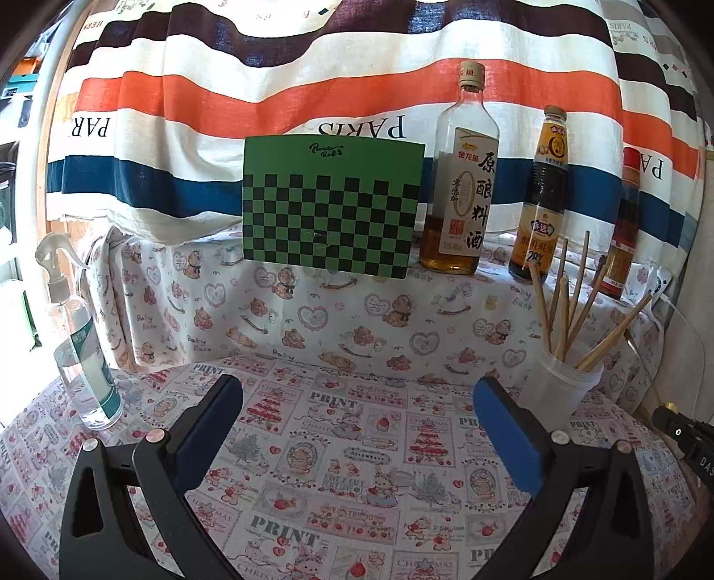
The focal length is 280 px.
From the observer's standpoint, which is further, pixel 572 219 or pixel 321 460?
pixel 572 219

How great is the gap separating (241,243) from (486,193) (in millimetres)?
294

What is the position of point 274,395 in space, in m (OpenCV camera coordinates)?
(-0.094, 0.112, 0.293)

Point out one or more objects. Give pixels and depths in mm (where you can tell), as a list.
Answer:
- spray bottle [83, 348]
- green checkered board [330, 210]: 246 mm
- cup [558, 384]: 220 mm
- patterned tablecloth [348, 451]: 235 mm

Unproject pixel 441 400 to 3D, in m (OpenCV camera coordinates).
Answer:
(0.107, 0.127, 0.313)

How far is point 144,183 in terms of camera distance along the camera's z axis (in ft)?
0.878

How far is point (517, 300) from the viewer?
11.13 inches

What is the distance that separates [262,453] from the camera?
21.7 cm

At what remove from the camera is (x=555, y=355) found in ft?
0.734

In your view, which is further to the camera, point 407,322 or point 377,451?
point 407,322

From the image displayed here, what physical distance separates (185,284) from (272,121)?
0.243 m

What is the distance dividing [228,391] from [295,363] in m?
0.262

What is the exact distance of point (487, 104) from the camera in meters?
0.250

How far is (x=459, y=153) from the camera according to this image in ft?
0.779

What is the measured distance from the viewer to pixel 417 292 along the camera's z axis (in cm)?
29.4

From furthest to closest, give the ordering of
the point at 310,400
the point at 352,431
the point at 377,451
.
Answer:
the point at 310,400
the point at 352,431
the point at 377,451

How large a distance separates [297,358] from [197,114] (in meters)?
0.354

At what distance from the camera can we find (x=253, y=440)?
23.0 centimetres
